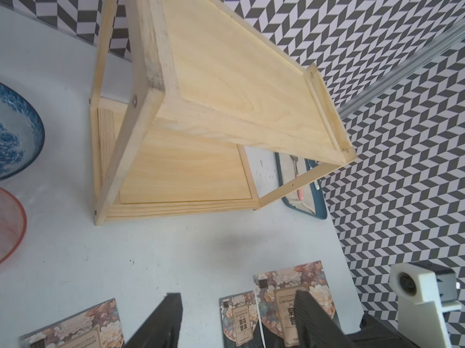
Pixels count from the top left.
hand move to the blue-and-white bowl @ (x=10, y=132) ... Left by 10 inches; up by 2 inches; forward by 6 inches.
